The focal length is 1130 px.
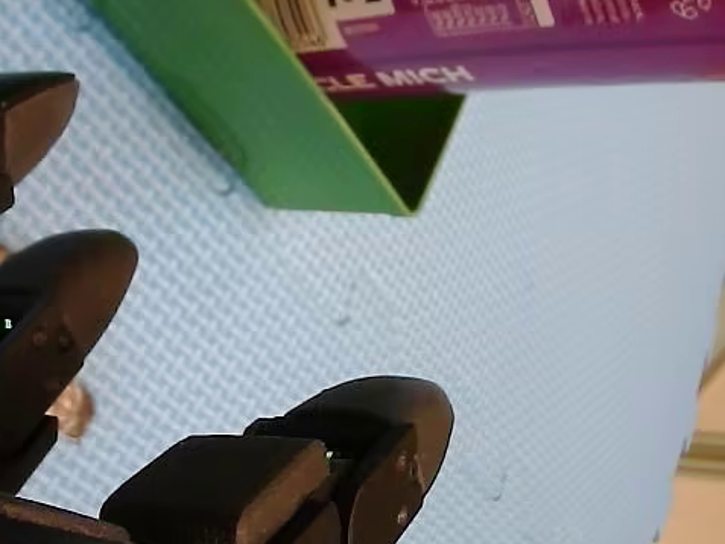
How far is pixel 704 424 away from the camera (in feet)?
3.684

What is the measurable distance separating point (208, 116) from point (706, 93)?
12.62 inches

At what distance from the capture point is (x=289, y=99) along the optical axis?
220mm

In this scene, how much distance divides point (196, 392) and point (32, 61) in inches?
3.35

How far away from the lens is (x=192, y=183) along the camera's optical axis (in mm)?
244

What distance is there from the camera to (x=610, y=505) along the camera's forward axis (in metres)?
0.421

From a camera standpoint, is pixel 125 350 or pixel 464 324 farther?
pixel 464 324

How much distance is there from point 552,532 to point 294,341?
16.2cm

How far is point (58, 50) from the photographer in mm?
214

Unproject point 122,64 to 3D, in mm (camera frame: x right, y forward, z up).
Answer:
(-51, 227, 45)

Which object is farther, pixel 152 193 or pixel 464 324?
pixel 464 324

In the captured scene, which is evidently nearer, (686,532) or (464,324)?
(464,324)

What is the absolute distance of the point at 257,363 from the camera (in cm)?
26.3

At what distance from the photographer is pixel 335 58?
0.215 meters

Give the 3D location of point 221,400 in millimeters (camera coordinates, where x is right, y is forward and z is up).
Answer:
(-33, 254, -30)

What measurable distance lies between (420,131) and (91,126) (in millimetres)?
77

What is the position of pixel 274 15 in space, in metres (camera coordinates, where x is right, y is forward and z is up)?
(-0.017, 0.214, 0.051)

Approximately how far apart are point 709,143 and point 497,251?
0.646 ft

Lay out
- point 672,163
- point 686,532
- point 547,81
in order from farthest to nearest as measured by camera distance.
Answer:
point 686,532
point 672,163
point 547,81

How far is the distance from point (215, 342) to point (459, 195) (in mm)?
104

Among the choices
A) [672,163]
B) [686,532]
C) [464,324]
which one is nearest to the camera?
[464,324]

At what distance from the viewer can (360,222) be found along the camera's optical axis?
0.291 m

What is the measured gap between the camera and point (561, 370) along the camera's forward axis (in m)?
0.381
